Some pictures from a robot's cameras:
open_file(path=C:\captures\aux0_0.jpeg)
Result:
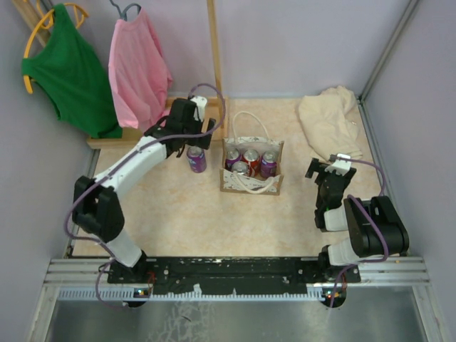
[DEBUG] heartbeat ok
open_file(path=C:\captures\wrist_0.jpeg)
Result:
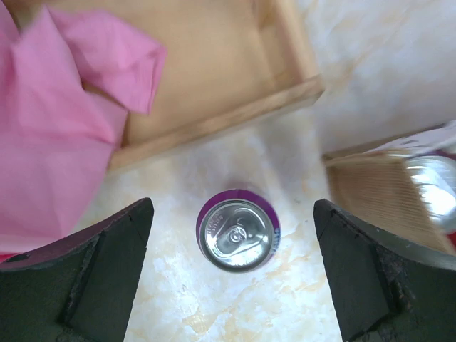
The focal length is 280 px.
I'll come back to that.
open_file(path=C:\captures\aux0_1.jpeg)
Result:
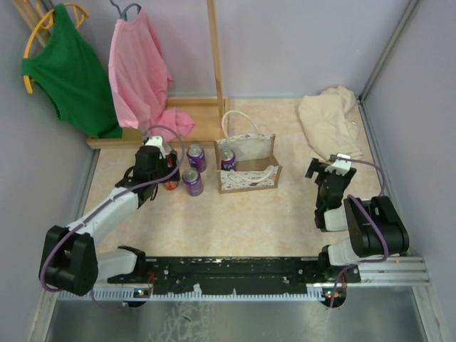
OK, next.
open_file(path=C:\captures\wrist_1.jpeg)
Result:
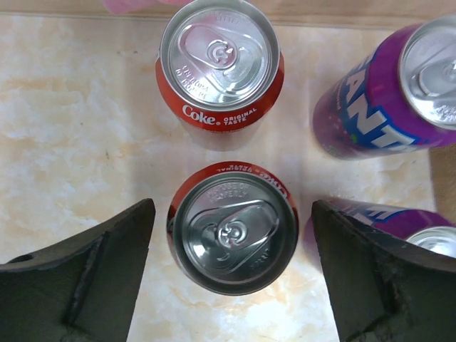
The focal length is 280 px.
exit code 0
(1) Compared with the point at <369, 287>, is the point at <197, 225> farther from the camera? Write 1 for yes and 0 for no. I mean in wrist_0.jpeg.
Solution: 1
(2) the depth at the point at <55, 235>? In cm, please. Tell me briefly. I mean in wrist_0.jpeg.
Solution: It's roughly 21.9 centimeters from the lens.
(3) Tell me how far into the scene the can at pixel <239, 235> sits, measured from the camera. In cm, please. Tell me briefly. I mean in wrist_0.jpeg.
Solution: 19.7 centimeters.
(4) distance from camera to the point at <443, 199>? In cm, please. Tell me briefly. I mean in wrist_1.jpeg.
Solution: It's roughly 23.7 centimeters from the lens.
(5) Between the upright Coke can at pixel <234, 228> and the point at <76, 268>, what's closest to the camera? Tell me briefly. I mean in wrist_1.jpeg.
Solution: I'd say the point at <76, 268>.
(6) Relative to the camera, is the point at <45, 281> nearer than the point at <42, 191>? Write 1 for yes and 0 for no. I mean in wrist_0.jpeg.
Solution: 1
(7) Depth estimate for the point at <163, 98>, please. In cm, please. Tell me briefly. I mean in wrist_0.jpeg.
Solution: 31.3 centimeters or so.
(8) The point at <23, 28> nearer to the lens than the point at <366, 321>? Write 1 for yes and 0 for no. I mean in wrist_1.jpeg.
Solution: 0
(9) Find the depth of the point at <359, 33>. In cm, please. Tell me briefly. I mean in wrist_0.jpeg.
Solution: Depth: 29.5 centimeters.
